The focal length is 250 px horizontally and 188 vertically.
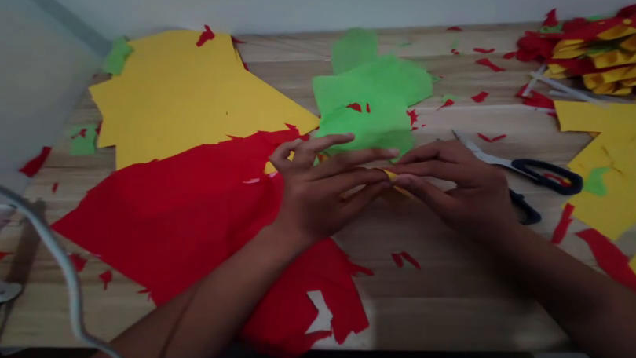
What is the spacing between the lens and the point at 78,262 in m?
0.308

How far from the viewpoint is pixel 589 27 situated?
32.7cm

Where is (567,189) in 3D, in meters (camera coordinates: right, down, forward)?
(0.293, 0.017, 0.272)

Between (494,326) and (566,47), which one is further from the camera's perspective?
(566,47)

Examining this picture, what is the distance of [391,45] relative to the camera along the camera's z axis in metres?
0.383

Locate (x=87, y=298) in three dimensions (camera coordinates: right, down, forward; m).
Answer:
(-0.248, 0.171, 0.296)

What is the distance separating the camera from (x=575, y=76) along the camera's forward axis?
0.320 meters

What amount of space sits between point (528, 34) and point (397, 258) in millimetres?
497

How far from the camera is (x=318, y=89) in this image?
0.332 meters

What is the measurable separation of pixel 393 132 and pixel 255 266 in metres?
0.249

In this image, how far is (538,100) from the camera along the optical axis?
0.321 meters

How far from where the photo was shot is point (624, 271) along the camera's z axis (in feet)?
0.778

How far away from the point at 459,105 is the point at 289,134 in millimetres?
250

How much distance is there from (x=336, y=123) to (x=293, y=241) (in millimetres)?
211

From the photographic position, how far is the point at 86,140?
0.375 m

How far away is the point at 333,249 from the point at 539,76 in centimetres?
44.0

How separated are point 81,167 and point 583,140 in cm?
67.8

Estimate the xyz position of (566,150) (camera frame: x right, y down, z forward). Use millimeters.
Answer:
(313, -47, 288)

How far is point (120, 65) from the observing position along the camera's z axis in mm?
422
